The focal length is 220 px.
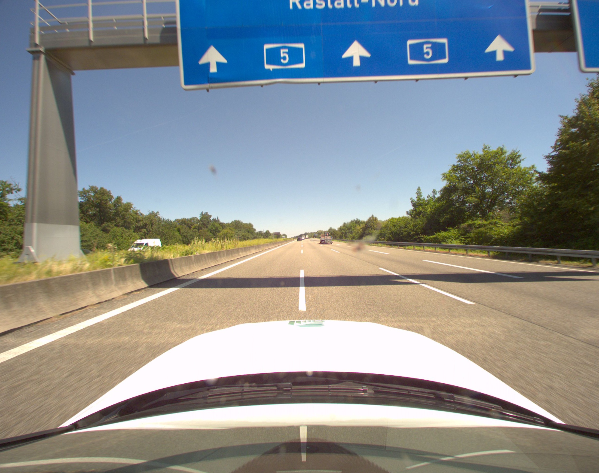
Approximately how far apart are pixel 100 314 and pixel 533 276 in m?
12.8

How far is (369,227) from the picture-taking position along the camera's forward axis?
56538mm

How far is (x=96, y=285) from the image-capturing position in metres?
5.52

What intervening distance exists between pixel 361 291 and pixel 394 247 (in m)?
24.4

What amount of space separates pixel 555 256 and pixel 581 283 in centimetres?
883

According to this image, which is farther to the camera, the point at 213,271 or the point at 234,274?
the point at 213,271

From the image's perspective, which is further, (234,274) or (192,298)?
(234,274)

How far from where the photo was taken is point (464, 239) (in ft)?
71.9

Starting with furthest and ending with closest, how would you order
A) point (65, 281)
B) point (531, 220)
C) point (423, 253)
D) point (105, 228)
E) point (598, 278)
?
1. point (105, 228)
2. point (423, 253)
3. point (531, 220)
4. point (598, 278)
5. point (65, 281)

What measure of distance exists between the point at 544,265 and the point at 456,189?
58.7 feet

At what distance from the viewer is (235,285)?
727 centimetres

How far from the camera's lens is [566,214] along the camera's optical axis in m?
14.0

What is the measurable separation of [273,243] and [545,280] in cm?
3477

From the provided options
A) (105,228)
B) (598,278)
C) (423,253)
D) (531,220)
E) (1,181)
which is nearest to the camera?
(598,278)

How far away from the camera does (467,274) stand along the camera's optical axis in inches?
341

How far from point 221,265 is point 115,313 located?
8025 mm

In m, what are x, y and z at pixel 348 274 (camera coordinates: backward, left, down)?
(-9.22, -1.86, 1.60)

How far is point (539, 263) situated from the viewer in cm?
1116

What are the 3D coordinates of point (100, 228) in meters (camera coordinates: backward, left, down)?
(-54.19, 49.21, -1.51)

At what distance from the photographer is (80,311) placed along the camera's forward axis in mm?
4792

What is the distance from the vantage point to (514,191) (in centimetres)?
2471

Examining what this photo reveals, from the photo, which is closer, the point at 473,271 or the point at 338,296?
the point at 338,296

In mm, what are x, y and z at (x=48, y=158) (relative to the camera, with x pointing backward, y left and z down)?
(-6380, 7263, -2145)
